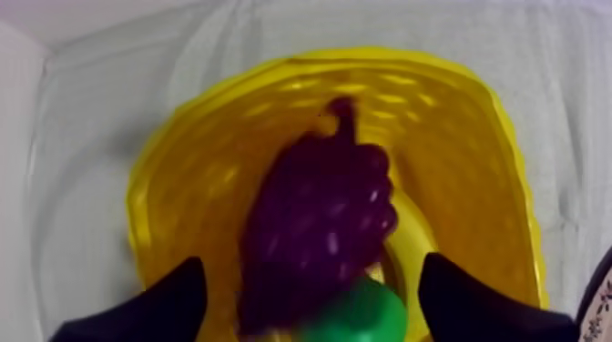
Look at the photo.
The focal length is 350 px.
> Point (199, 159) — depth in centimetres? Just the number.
18.2
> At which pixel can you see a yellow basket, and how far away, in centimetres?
(474, 136), 17.1 centimetres
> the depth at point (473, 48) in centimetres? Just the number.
26.4
